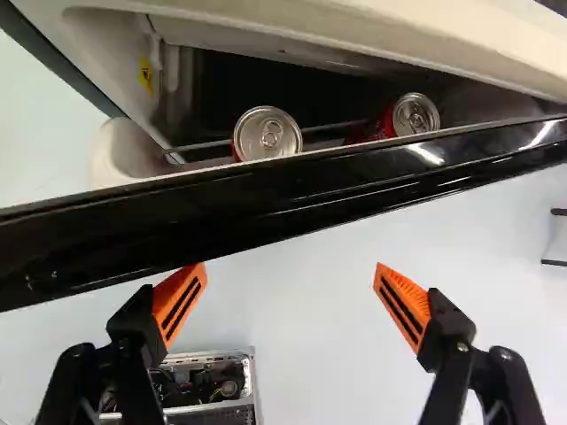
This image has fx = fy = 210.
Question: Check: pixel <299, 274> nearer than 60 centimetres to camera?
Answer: no

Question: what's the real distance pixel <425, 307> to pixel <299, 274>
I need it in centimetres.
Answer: I get 82.0 centimetres.

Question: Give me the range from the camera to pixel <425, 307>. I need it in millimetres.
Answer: 126 millimetres from the camera.

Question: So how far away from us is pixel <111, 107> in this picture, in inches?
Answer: I'd estimate 8.0 inches.

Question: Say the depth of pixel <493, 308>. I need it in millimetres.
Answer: That's 1224 millimetres.

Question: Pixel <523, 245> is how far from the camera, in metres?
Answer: Its depth is about 1.294 metres.

